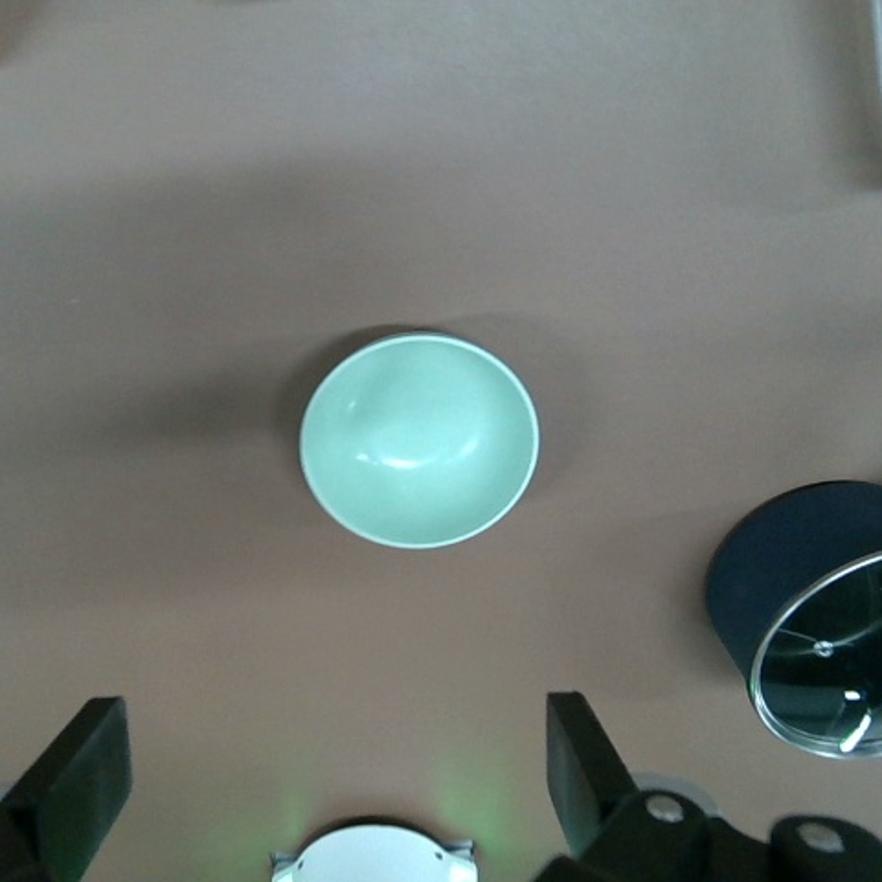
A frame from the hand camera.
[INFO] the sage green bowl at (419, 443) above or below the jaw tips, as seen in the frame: above
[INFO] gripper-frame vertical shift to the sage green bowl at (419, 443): up: 2.6cm
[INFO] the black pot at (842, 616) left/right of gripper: right
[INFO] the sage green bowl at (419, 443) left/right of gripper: right
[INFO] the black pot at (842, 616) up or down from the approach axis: down
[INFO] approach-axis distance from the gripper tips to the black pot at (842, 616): 29.1cm
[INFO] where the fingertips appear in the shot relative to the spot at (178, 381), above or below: below
